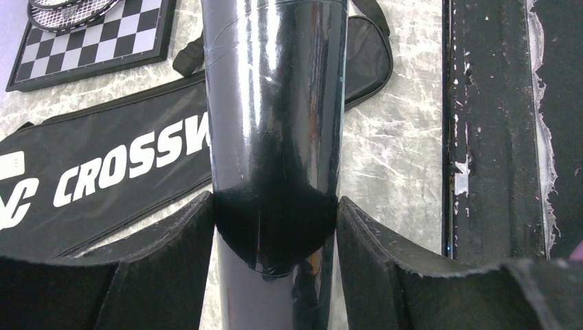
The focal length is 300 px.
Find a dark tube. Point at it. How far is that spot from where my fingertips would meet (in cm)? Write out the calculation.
Where the fingertips would meet: at (278, 201), depth ≈ 14.9 cm
Dark tube: at (273, 39), depth ≈ 10.9 cm
Ahead = object depth − fingertip depth = 10.9 − 14.9 = -4.0 cm
Right of the fingertips ≈ 0.0 cm
Down from the fingertips ≈ -6.4 cm
Distance = √(ahead² + right² + down²) = √((-4.0)² + 0.0² + (-6.4)²) = 7.5 cm
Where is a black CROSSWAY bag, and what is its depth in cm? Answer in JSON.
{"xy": [100, 165], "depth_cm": 39.4}
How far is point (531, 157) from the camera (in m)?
0.245
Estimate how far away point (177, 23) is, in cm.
43.4
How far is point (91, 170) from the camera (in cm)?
39.8
